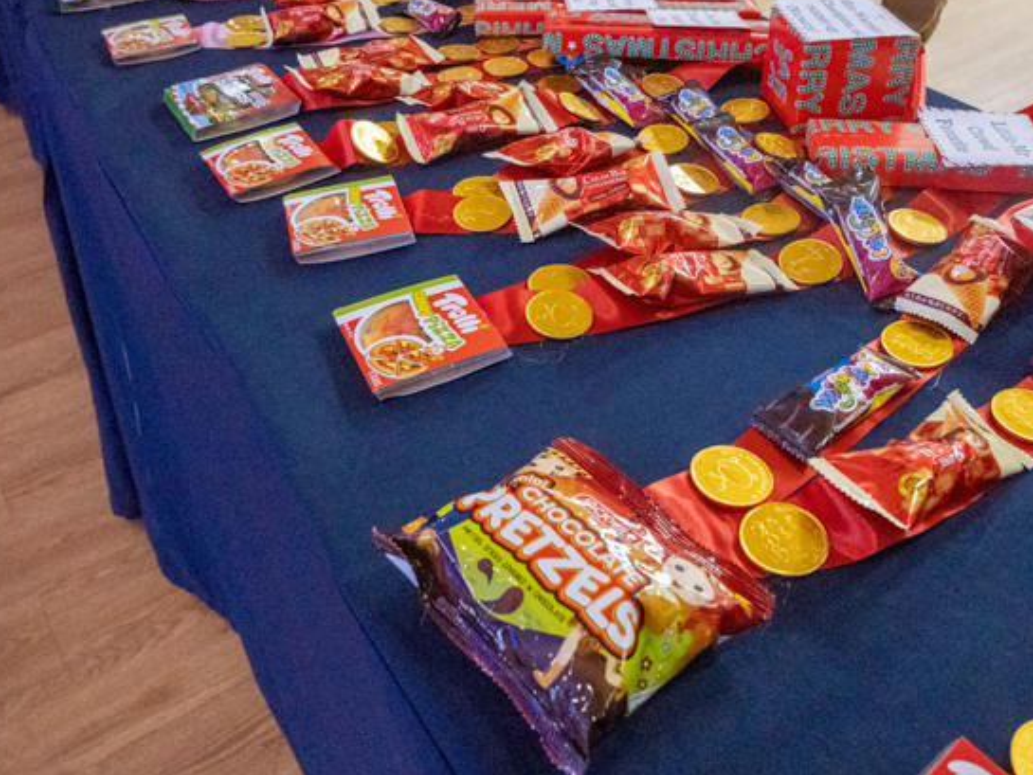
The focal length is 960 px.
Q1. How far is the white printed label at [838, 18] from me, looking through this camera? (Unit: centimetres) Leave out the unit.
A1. 54.6

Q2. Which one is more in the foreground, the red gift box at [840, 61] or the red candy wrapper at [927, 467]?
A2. red candy wrapper

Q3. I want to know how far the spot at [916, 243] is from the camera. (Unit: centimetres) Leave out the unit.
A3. 48.2

